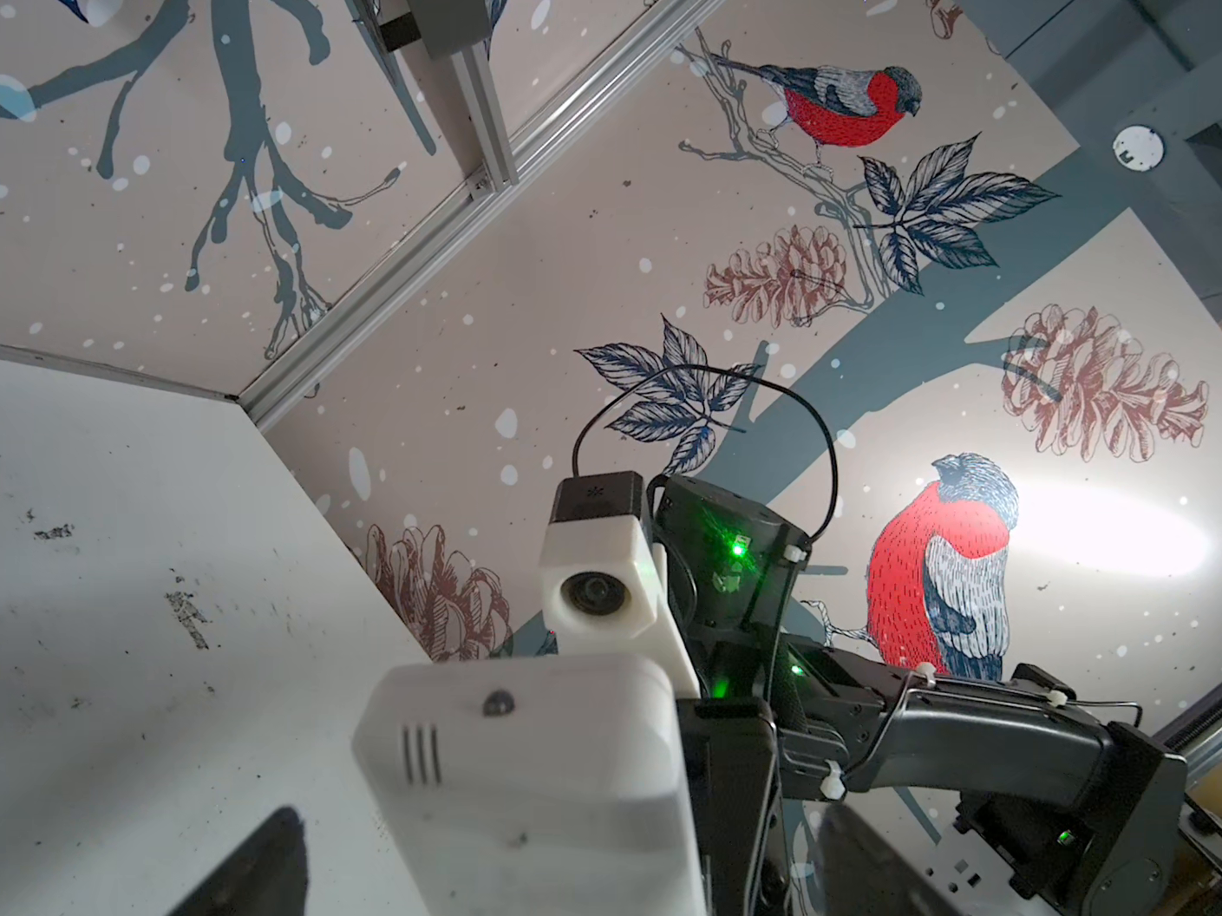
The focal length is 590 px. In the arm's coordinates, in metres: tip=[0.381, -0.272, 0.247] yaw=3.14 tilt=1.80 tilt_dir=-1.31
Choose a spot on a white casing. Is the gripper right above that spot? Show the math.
White casing: pixel (604, 544)
Going straight down, the gripper lands: below the picture
Gap right in the picture: about -0.009 m
Gap up in the picture: about 0.086 m
Picture right, in the arm's axes = (cos(yaw), sin(yaw)) = (cos(3.14), sin(3.14)) = (-1.000, 0.002)
Picture up, in the arm's axes = (-sin(yaw), cos(yaw)) = (-0.002, -1.000)
Move = gap right * picture right + gap up * picture up = -0.009 * (-1.000, 0.002) + 0.086 * (-0.002, -1.000) = (0.009, -0.086) m
Target = tip + move = (0.381, -0.272) + (0.009, -0.086) = (0.390, -0.358) m
Length of the move = sqrt(0.009^2 + (-0.086)^2) = 0.086 m
Lined up (within 0.02 m)? 0.086 >= 0.02, so no
